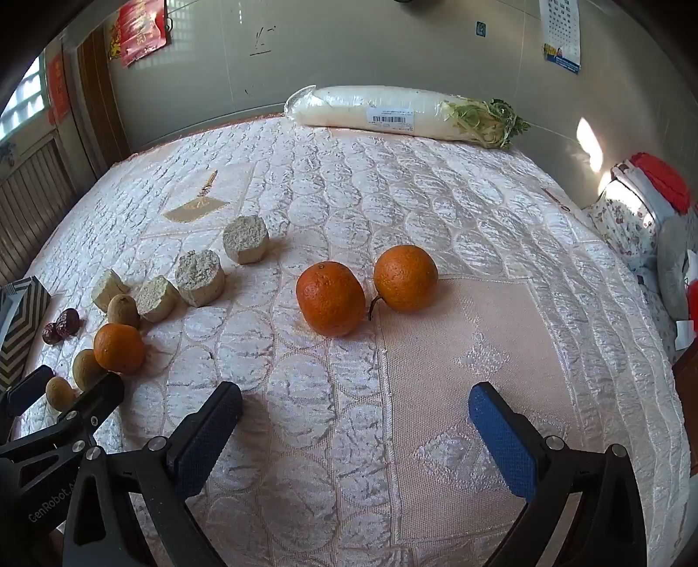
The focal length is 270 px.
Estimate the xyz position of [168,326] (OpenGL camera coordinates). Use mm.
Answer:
(-108, -10, -132)

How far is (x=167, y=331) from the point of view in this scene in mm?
130

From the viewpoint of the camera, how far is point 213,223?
0.189 metres

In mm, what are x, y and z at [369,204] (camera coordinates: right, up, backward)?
(15, 82, -197)

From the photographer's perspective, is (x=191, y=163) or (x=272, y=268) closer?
(x=272, y=268)

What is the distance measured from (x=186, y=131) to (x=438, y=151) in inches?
27.19

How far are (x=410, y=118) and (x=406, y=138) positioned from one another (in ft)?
0.102

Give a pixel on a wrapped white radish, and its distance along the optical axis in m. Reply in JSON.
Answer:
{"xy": [393, 114], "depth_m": 0.269}

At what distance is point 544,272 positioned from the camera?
151mm

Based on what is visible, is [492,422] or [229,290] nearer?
[492,422]

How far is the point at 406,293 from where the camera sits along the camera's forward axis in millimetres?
119

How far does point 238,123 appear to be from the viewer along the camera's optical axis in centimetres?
38.8

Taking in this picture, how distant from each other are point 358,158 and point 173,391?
263 millimetres

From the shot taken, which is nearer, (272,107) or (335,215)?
(335,215)

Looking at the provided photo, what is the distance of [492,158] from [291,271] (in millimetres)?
293

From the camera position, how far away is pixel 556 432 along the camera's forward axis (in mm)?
92

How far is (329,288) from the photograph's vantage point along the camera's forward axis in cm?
11.0

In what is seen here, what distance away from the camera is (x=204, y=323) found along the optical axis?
0.133 meters
